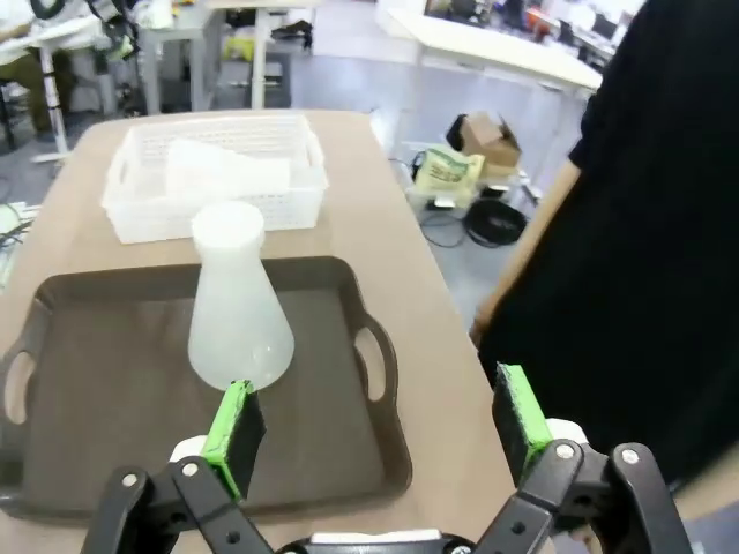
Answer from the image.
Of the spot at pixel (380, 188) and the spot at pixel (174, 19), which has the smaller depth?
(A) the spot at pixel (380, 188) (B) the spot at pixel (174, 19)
A
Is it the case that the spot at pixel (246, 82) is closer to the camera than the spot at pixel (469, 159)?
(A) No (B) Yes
A
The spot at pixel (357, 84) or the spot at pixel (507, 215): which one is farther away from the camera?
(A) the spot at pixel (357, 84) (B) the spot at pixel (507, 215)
A
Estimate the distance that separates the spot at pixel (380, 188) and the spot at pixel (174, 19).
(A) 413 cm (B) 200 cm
B
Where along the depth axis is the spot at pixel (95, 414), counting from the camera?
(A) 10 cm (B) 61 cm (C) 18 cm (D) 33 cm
D
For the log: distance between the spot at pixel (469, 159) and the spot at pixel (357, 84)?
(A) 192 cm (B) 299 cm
A
